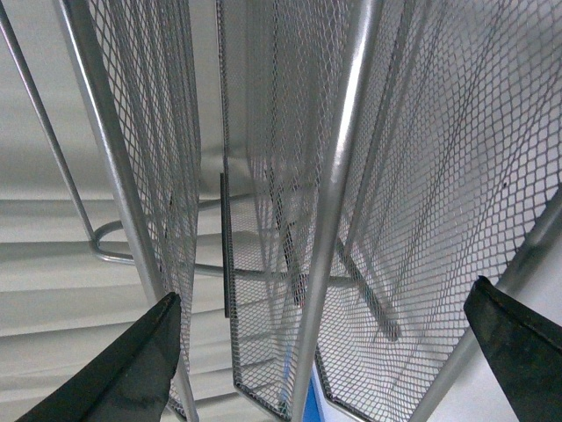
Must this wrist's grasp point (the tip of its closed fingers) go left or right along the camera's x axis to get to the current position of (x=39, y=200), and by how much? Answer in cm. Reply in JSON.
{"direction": "left", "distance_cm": 30.4}

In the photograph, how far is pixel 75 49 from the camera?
0.084 m

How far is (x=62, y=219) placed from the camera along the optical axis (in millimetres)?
439

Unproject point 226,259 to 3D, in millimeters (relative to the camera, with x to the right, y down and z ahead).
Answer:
(-49, 40, 312)

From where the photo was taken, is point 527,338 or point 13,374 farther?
point 13,374

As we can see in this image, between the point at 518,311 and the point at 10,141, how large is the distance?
476mm

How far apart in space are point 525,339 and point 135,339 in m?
0.088

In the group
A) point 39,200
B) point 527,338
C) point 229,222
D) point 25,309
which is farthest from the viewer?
point 25,309

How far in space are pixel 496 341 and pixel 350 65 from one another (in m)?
0.077

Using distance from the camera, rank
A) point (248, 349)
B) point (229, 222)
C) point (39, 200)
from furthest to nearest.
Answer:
point (39, 200) > point (229, 222) > point (248, 349)

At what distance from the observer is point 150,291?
0.427ft

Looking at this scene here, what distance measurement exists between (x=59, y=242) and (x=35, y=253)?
35 millimetres

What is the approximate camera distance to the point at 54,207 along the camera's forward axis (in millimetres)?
430

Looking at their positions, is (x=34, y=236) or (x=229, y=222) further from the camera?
(x=34, y=236)

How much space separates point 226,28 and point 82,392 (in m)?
0.373

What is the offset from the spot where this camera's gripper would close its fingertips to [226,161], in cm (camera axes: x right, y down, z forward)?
(-7.7, -8.9, 33.5)

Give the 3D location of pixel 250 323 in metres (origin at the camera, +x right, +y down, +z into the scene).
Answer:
(-0.022, 0.079, 0.255)

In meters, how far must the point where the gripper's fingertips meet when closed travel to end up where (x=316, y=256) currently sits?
0.012

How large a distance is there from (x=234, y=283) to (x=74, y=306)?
0.389 m

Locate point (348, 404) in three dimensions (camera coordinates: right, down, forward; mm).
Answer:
(38, 109, 199)

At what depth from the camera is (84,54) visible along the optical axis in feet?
0.279

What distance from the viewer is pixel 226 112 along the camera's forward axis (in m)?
0.414

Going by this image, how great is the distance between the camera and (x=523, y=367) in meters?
0.080

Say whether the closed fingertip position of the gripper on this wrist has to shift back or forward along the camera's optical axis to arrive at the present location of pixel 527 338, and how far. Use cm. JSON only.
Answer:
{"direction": "back", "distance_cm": 2.2}

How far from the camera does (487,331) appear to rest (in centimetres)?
9.1

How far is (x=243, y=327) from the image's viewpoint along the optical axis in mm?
255
